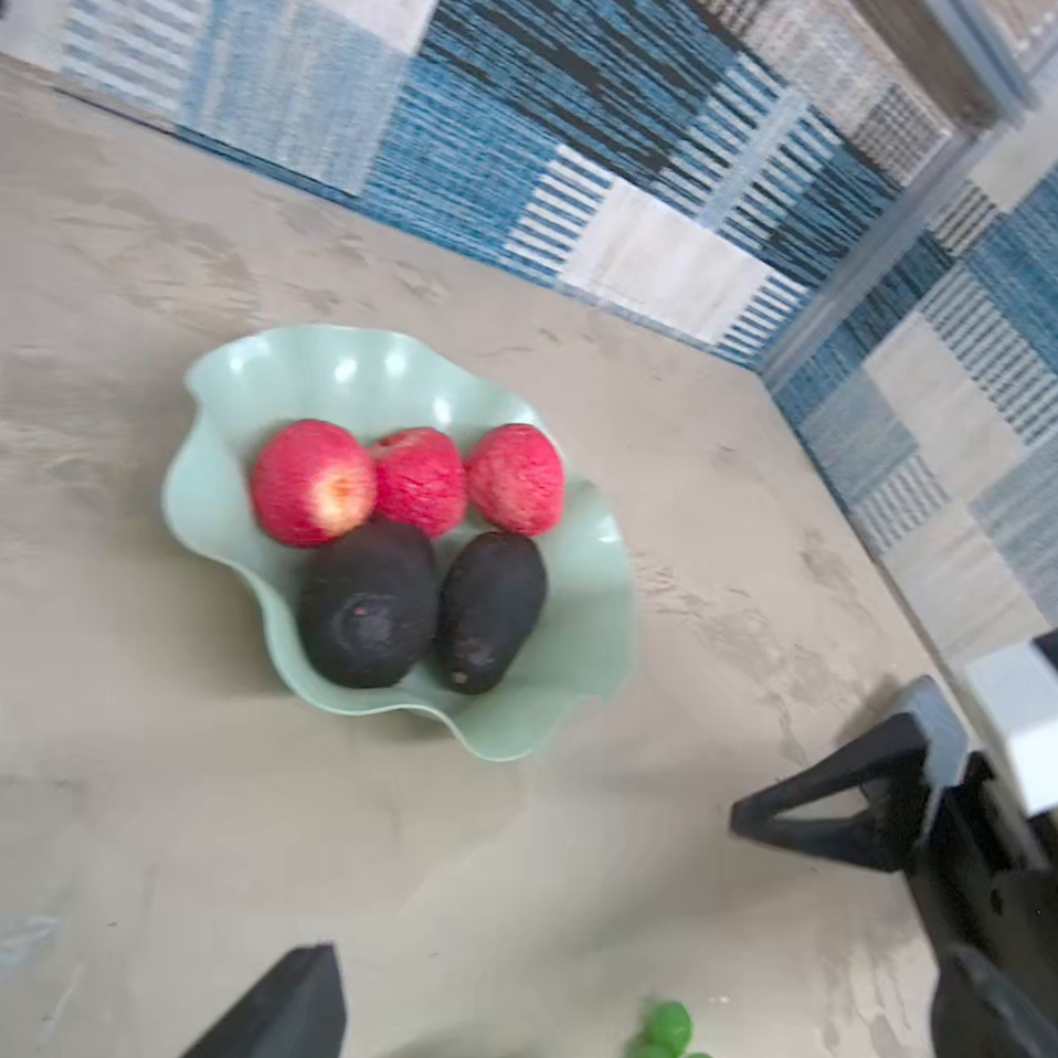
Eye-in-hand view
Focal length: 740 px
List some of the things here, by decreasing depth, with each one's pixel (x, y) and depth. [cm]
1. light green bowl: [373, 384]; 39.5 cm
2. red fruit: [515, 476]; 38.7 cm
3. red fruit: [421, 475]; 37.1 cm
4. dark avocado: [494, 593]; 35.4 cm
5. red fruit: [313, 484]; 32.6 cm
6. dark avocado: [368, 606]; 30.5 cm

